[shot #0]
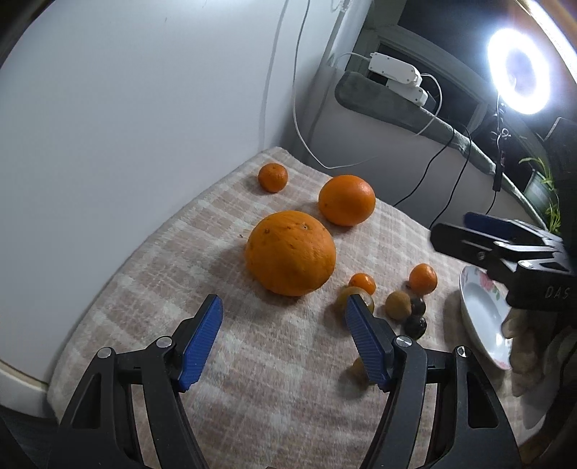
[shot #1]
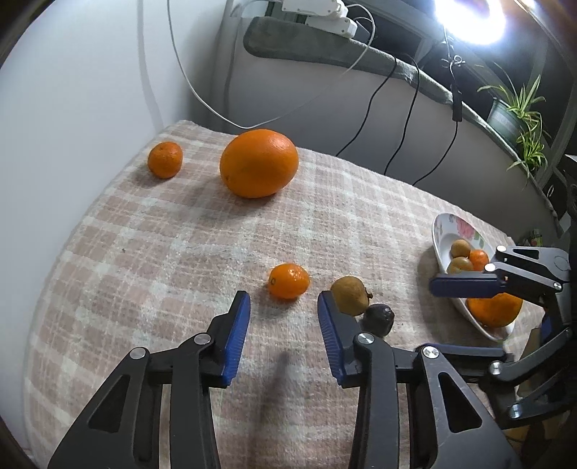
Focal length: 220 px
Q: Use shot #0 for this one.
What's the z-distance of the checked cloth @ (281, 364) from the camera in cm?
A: Approximately 13.6 cm.
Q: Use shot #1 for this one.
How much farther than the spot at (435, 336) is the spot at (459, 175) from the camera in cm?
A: About 26.0 cm further away.
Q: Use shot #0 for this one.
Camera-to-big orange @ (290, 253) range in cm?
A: I'd say 15.2 cm.
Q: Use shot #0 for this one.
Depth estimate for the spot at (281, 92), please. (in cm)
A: That's 29.6 cm.
